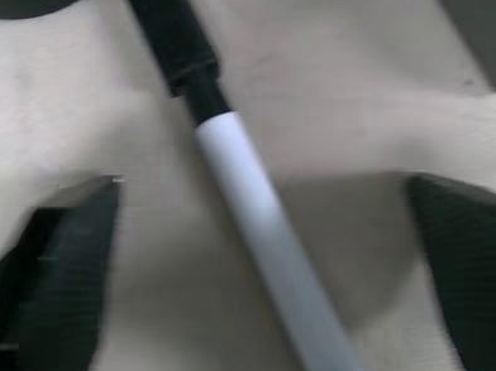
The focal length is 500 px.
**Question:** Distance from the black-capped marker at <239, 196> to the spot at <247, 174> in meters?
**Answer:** About 0.005m.

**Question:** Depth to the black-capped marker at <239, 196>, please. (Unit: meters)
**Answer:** About 0.103m.

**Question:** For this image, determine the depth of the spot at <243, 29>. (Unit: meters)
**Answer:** About 0.117m.

